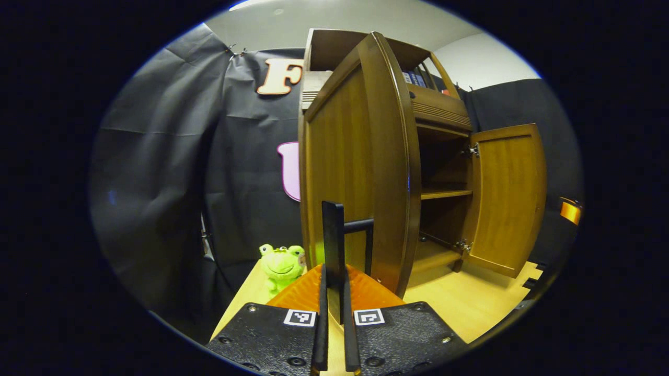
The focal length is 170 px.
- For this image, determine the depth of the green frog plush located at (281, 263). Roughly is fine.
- 43 cm
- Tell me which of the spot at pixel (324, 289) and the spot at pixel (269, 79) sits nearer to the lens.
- the spot at pixel (324, 289)
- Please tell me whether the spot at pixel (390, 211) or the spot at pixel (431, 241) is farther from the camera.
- the spot at pixel (431, 241)
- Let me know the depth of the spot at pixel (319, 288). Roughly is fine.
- 10 cm
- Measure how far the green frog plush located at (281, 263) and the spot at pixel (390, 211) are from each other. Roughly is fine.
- 43 cm
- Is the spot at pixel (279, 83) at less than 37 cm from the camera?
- no
